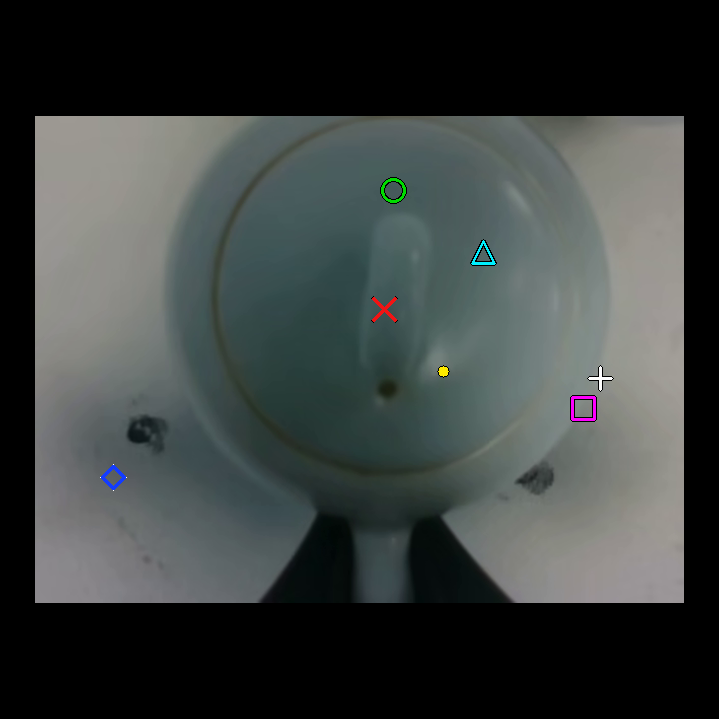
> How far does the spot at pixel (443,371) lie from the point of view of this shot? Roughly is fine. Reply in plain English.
It's 16 cm away.
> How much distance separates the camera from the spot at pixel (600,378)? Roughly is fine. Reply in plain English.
17 cm.
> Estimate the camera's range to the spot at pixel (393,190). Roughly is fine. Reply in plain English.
Roughly 15 cm from the viewpoint.
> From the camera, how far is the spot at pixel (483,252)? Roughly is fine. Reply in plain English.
It's about 16 cm away.
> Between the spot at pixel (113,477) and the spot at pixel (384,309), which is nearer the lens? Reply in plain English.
The spot at pixel (384,309) is closer to the camera.
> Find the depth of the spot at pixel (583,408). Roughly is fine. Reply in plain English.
About 17 cm from the camera.
